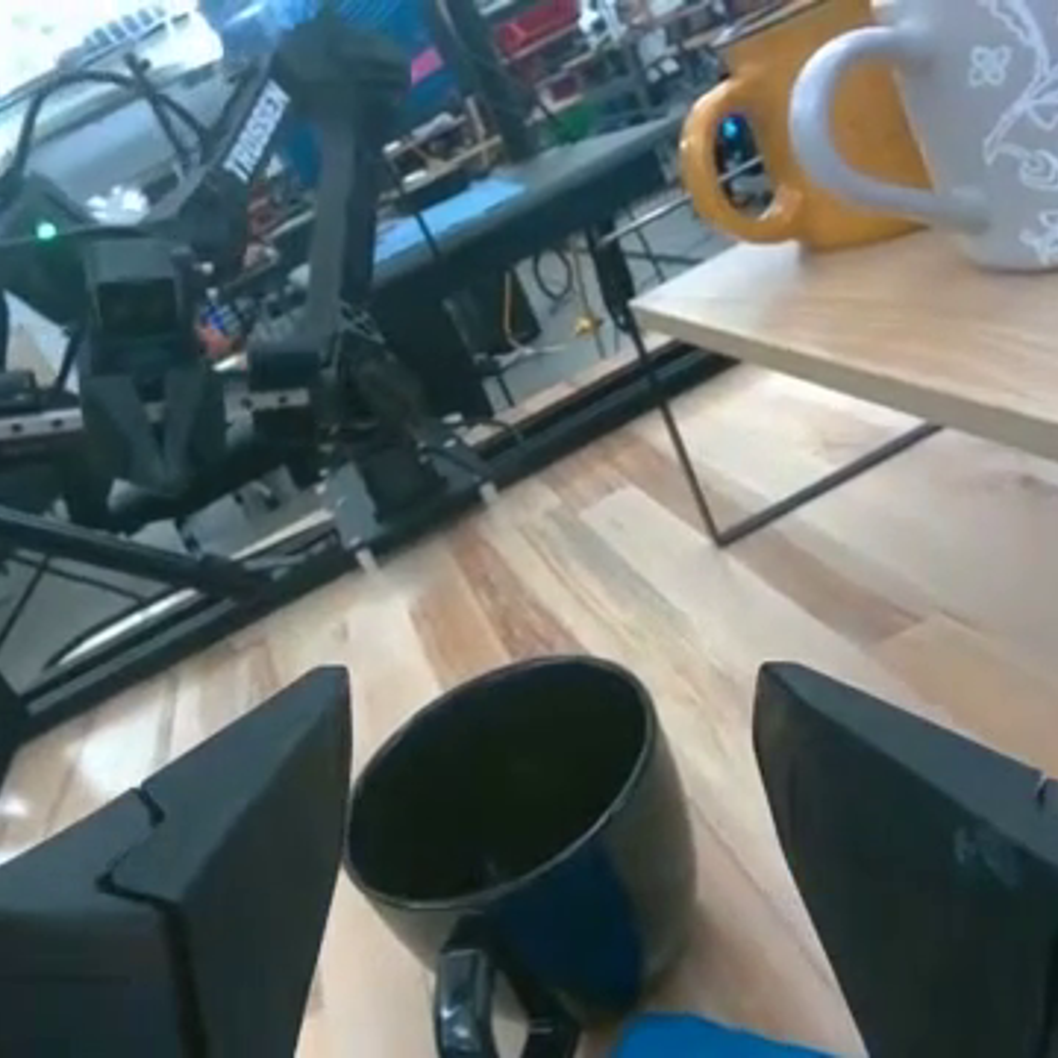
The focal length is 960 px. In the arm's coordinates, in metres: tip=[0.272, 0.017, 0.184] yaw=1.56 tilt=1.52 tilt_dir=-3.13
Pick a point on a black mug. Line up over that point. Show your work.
Black mug: at (521, 839)
Where the gripper would land: below the image
Gap right in the image ≈ -0.063 m
Gap up in the image ≈ 0.189 m
Image right, in the arm's axes = (cos(yaw), sin(yaw)) = (cos(1.56), sin(1.56)) = (0.011, 1.000)
Image up, in the arm's axes = (-sin(yaw), cos(yaw)) = (-1.000, 0.011)
Move = gap right * image right + gap up * image up = -0.063 * (0.011, 1.000) + 0.189 * (-1.000, 0.011) = (-0.190, -0.061) m
Goal = tip + move = (0.272, 0.017) + (-0.190, -0.061) = (0.082, -0.044) m
Length of the move = sqrt((-0.190)^2 + (-0.061)^2) = 0.200 m
Lined up to begin with (within 0.02 m)? 0.200 >= 0.02, so no
